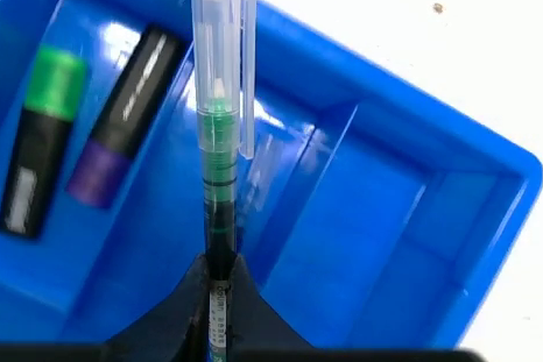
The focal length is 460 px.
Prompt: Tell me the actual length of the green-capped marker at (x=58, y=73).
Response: ~10.3cm

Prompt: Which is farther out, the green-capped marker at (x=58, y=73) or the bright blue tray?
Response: The bright blue tray

